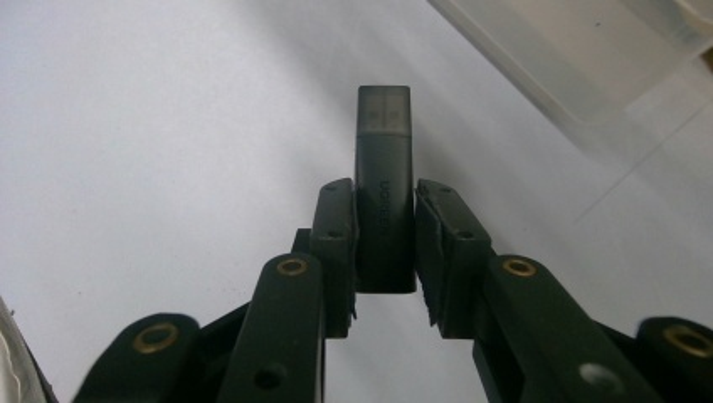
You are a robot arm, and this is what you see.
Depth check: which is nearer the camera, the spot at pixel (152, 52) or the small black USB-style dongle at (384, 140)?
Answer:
small black USB-style dongle at (384, 140)
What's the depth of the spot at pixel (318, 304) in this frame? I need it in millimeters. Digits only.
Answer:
61
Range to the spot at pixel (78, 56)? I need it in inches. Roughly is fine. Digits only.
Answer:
7
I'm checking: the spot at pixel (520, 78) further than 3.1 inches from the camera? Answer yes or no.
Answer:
Yes
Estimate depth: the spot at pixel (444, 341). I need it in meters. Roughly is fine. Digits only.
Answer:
0.14
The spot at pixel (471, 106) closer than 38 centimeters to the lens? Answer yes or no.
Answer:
Yes
